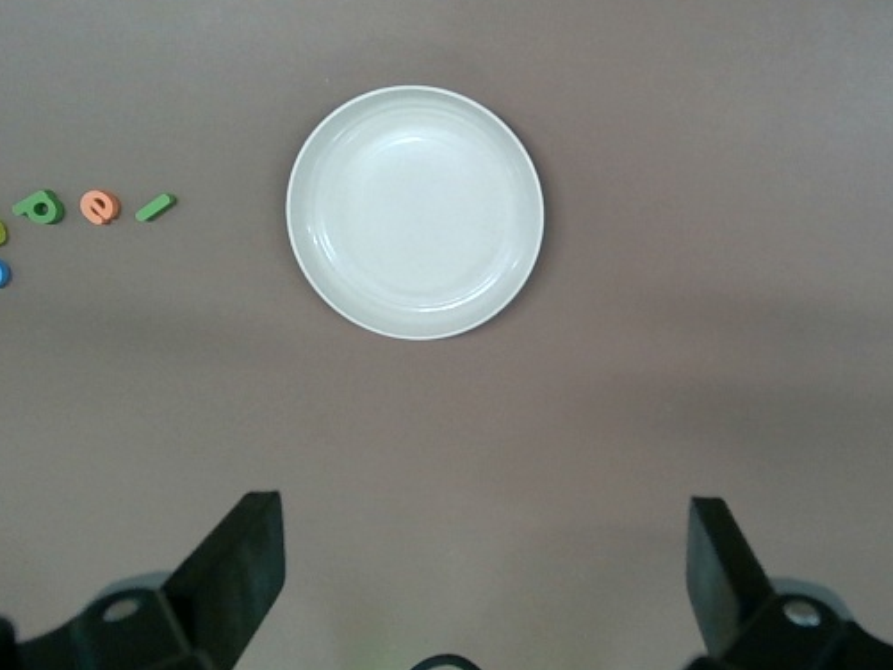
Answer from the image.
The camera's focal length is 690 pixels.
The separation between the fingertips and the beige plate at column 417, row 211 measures 0.41 m.
